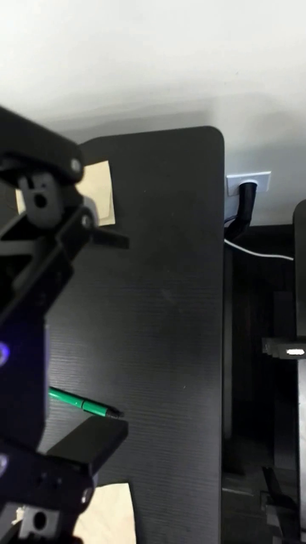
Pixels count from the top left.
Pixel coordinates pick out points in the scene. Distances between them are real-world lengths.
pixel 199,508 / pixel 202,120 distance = 663mm
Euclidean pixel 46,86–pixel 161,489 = 662mm
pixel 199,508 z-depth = 380mm
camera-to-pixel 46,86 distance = 560mm
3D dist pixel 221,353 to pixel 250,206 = 659mm
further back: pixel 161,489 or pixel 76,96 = Pixel 76,96
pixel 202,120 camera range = 650mm
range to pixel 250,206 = 948mm
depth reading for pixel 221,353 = 406mm
